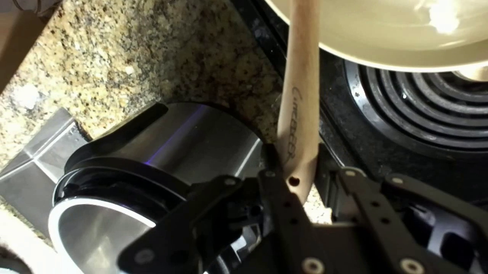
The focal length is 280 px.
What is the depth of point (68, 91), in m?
0.49
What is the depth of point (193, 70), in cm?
39.2
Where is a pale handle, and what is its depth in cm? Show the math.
Position in the image: (297, 143)
Endpoints: (281, 99), (319, 102)
Size in pixels = √((319 - 281)² + (102 - 99)²) = 38 px
Real size ≈ 2.1 cm
Distance from the camera = focal length × real size / size in pixels = 280 × 2.1 / 38 = 15.5 cm
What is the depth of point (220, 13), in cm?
34.2
